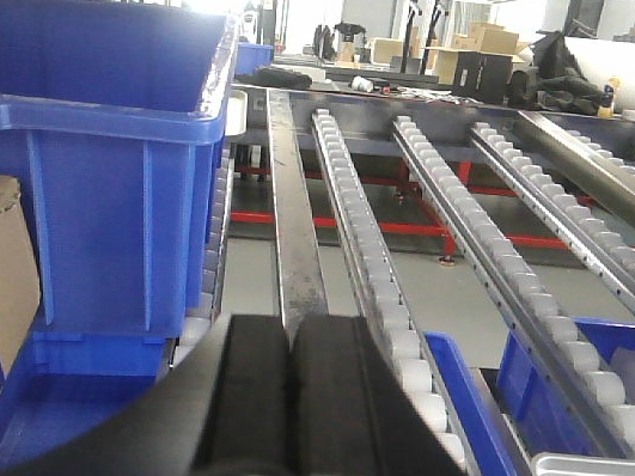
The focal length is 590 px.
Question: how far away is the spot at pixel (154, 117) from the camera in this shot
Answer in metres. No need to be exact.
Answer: 0.34 metres

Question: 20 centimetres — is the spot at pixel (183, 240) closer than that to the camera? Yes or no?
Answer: no

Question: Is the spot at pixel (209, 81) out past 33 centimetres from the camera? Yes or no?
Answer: yes

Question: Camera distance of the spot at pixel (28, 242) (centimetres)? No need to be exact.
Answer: 30 centimetres

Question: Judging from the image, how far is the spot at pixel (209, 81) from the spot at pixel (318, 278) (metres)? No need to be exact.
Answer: 0.19 metres

